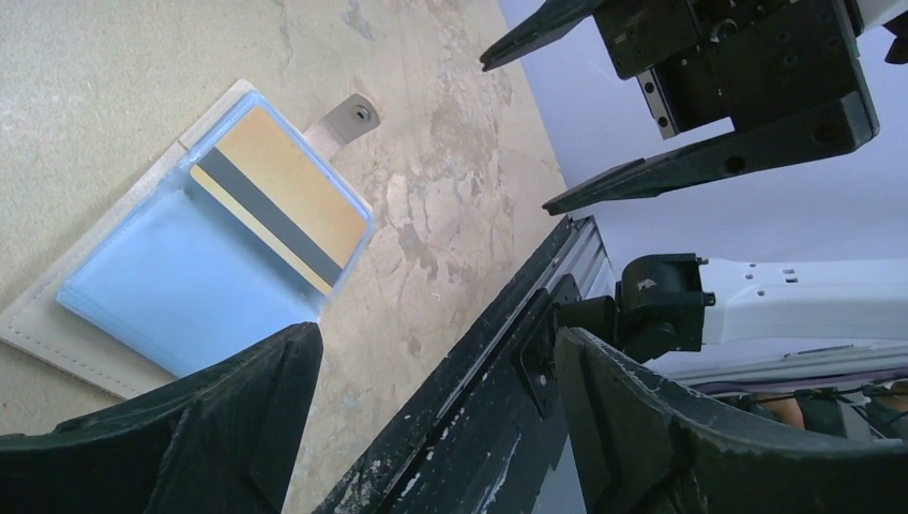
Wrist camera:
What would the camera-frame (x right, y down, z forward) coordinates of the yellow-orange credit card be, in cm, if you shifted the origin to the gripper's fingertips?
(-8.8, -6.6, 6.8)

